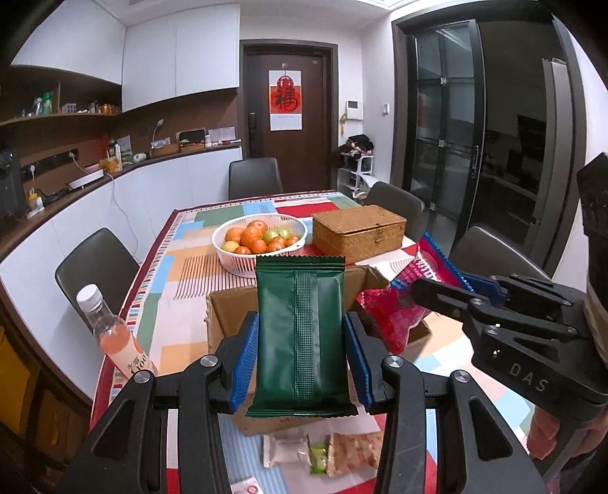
Need depth of pixel (191,128) from the camera. Round it.

~170 centimeters

Of the wicker box at (359,232) and pixel (461,92), which sits deeper in the scene?

Pixel (461,92)

Tell me the distance from the camera to the dark green snack packet at (302,327). Round it.

~11 centimeters

What depth would a depth sensor at the camera report for the open cardboard box at (224,315)? Round it.

~30 centimeters

Distance of the dark green snack packet at (302,327) relative to the wicker box at (359,232)? Round it.

~50 centimeters

Quick check: how far is pixel (461,92) from pixel (230,321)? Round it.

~180 centimeters

